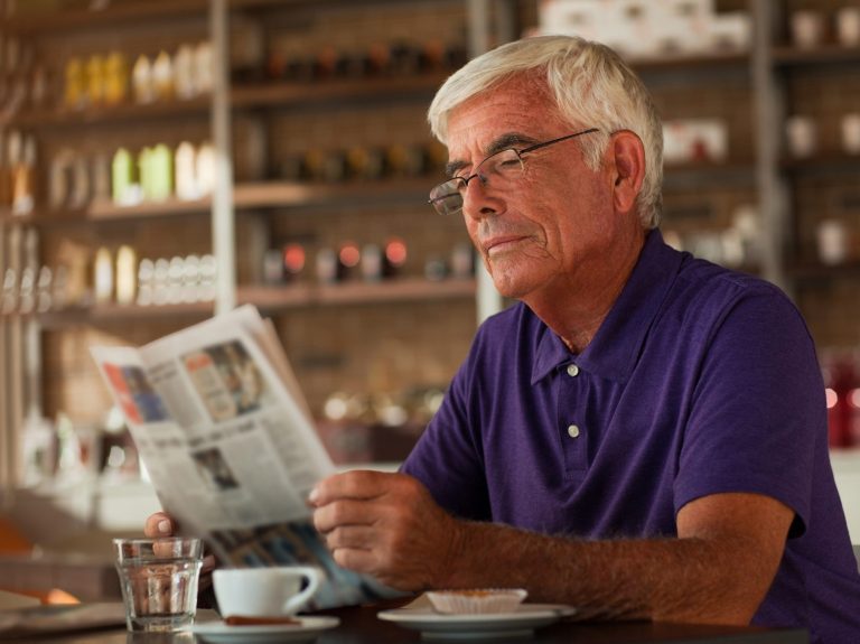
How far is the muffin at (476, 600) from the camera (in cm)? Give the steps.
Edges: (426, 597), (527, 595)
True size: about 8.7 cm
Apparent size = sqrt((527 - 426)^2 + (597 - 595)^2) = 101 px
Focal length: about 1400 px
Distance = focal length * true size / apparent size = 1400 * 8.7 / 101 = 120.6 cm
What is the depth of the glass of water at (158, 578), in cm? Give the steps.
Edges: (158, 538), (158, 632)
True size: about 9.0 cm
Apparent size = 632 - 538 = 94 px
Distance = focal length * true size / apparent size = 1400 * 9.0 / 94 = 134.0 cm
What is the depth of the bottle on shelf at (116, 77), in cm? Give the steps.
Edges: (117, 51), (115, 104)
True size: about 22.8 cm
Apparent size = sqrt((117 - 115)^2 + (104 - 51)^2) = 53 px
Distance = focal length * true size / apparent size = 1400 * 22.8 / 53 = 602.3 cm
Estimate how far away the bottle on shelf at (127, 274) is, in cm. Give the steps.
Edges: (126, 245), (126, 304)
True size: about 25.3 cm
Apparent size = 304 - 245 = 59 px
Distance = focal length * true size / apparent size = 1400 * 25.3 / 59 = 600.3 cm
